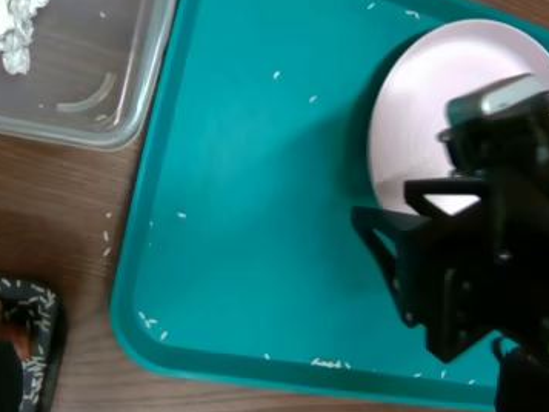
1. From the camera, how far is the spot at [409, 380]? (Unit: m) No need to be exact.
0.40 m
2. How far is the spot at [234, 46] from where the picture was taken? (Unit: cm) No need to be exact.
33 cm
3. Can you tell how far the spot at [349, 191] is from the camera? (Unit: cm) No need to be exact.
37 cm
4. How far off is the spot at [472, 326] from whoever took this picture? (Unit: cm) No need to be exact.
26 cm
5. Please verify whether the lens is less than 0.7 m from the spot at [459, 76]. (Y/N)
Y
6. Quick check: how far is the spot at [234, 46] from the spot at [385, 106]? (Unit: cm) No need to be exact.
11 cm
